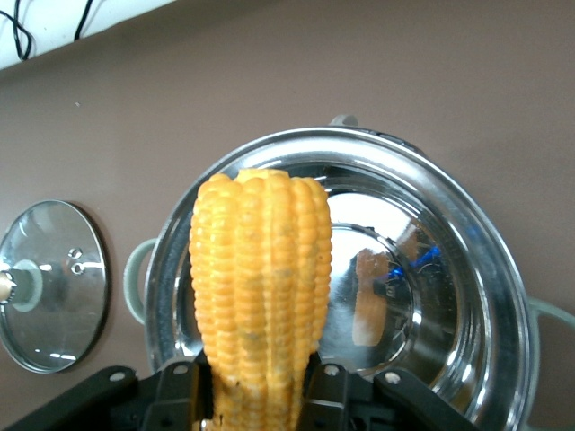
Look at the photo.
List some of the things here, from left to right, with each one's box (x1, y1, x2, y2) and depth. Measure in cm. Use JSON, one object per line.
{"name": "glass pot lid", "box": [0, 200, 108, 374], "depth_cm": 46.9}
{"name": "glass pot lid", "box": [146, 127, 535, 429], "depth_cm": 26.2}

